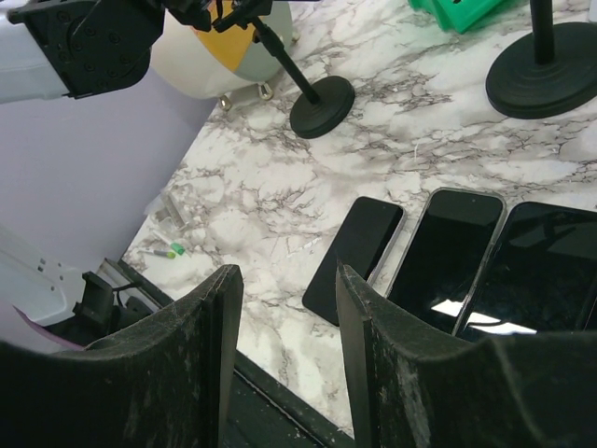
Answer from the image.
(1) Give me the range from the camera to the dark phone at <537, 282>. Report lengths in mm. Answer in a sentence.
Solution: The camera is separated from the dark phone at <537, 282> by 284 mm.
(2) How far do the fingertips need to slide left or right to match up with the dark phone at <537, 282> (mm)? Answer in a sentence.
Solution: Laterally, the dark phone at <537, 282> lies away from the gripper tips by 192 mm to the right.
